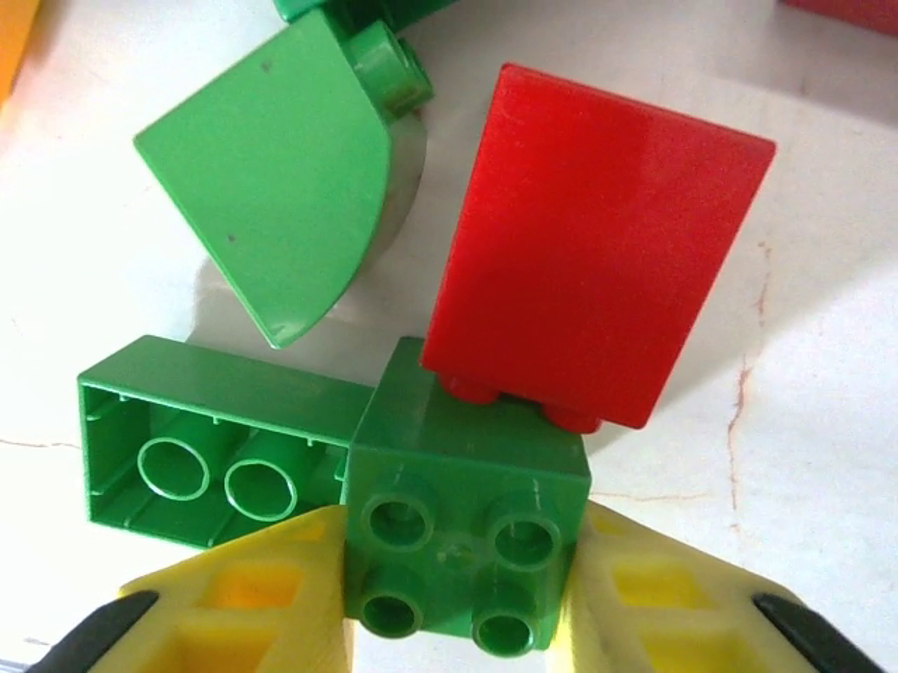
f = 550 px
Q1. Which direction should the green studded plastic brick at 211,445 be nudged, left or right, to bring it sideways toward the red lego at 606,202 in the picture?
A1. right

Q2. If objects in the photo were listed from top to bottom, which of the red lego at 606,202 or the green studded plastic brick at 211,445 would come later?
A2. the green studded plastic brick

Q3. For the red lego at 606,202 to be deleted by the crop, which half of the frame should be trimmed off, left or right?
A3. right

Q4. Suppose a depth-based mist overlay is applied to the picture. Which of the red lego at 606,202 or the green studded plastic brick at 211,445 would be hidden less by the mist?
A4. the red lego

